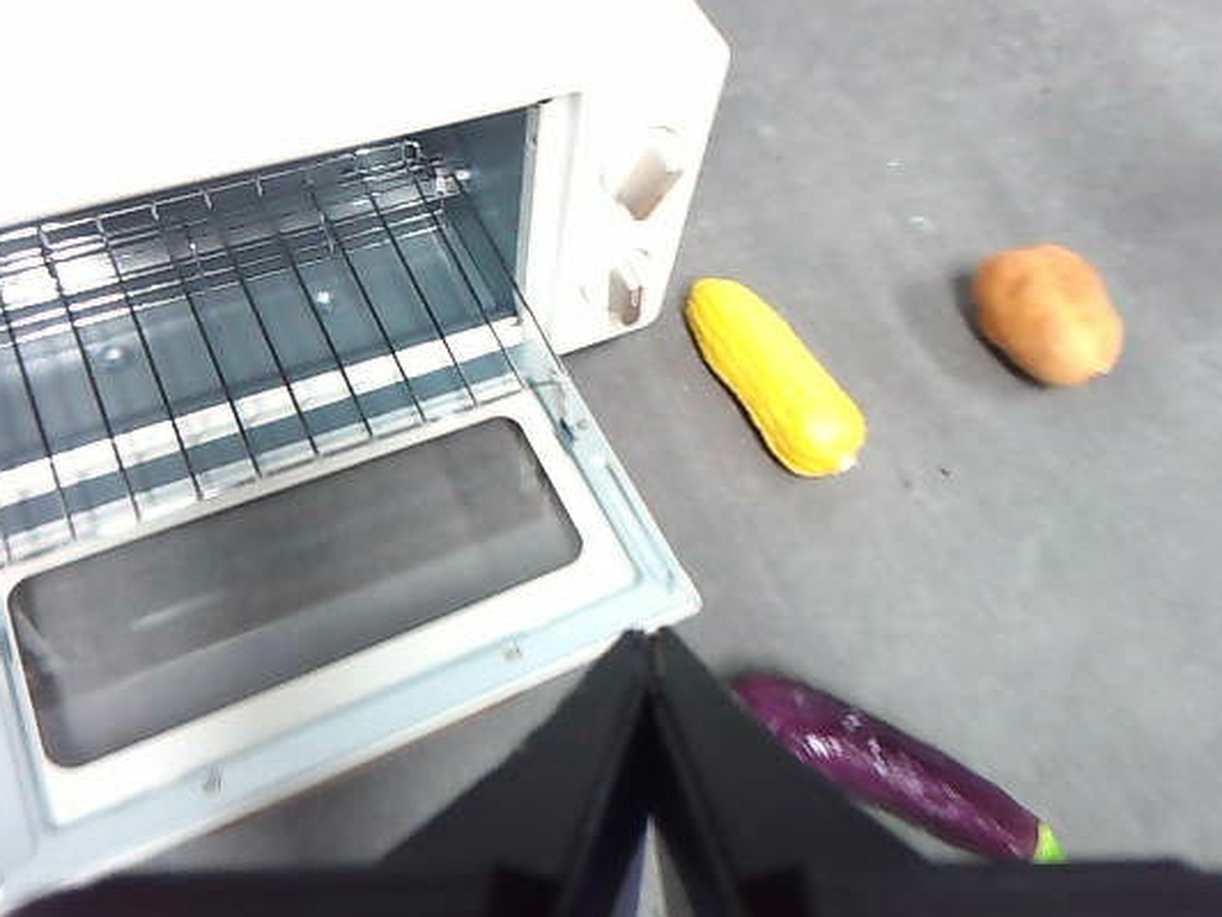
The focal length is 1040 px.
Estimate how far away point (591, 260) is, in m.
0.477
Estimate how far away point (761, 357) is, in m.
0.542
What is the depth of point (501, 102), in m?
0.371
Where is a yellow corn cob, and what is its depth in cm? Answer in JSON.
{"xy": [777, 375], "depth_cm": 53.5}
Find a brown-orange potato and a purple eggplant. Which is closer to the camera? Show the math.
Brown-orange potato: at (1048, 318), depth ≈ 56.7 cm
Purple eggplant: at (883, 761), depth ≈ 44.1 cm
Comparison: 44.1 < 56.7
Closer to the camera: purple eggplant
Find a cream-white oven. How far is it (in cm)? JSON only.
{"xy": [240, 12], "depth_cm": 37.1}
